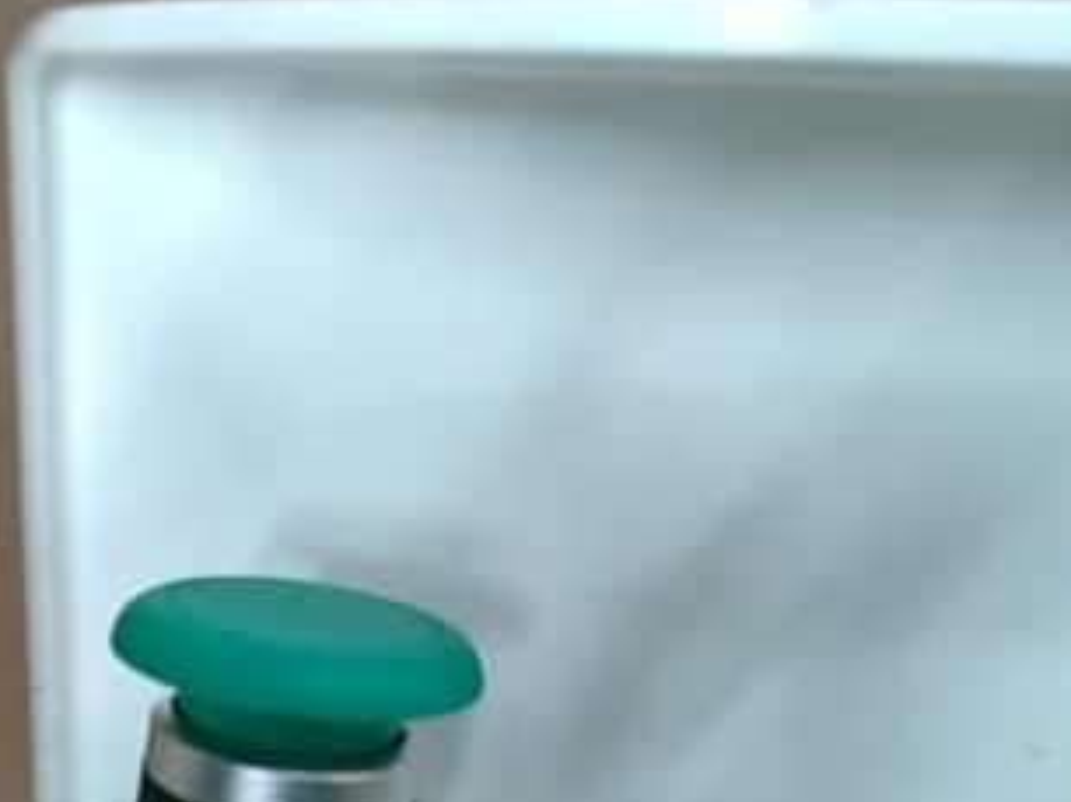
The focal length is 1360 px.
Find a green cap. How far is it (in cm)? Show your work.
Pixel: (288, 674)
Edges: (145, 672), (481, 672)
Size in pixels = 481 − 145 = 336 px
Real size ≈ 3.6 cm
Depth = focal length × real size ÷ size in pixels = 1360 × 3.6 ÷ 336 = 14.6 cm
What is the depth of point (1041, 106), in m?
0.218
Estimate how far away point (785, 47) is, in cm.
21.8
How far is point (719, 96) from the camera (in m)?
0.215
